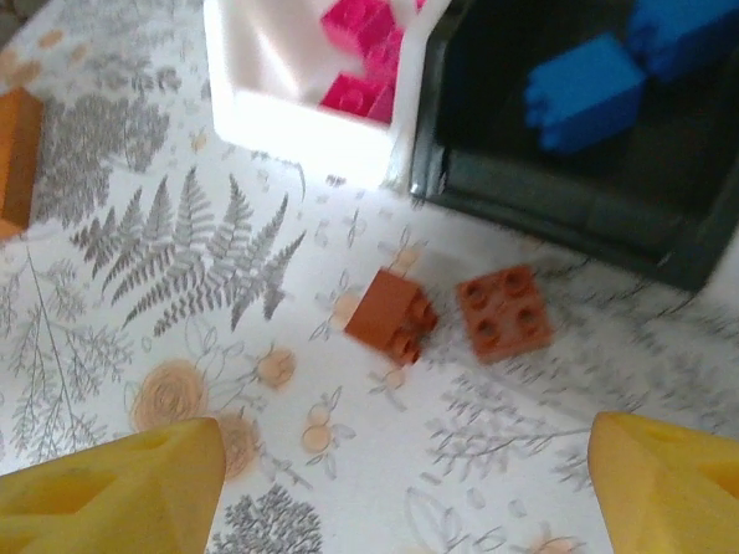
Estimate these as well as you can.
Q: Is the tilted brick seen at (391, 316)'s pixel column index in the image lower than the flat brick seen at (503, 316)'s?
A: Yes.
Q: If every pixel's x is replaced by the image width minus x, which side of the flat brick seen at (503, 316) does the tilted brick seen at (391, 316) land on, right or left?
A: Right.
